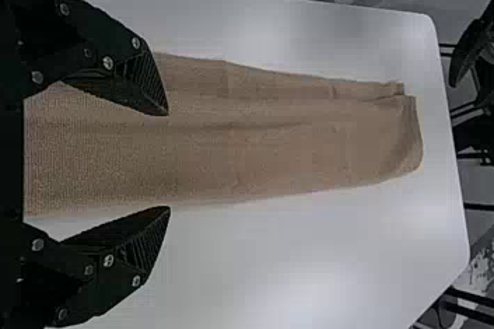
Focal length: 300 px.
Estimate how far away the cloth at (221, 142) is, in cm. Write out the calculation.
Actual size ≈ 16.7 cm
Endpoints: (216, 61), (225, 200)
Size in pixels = √((225 - 216)² + (200 - 61)²) = 139 px
Depth = focal length · actual size / size in pixels = 300 · 16.7 / 139 = 36.0 cm
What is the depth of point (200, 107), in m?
0.340
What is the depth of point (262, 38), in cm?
40.9
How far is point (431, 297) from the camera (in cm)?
62.6
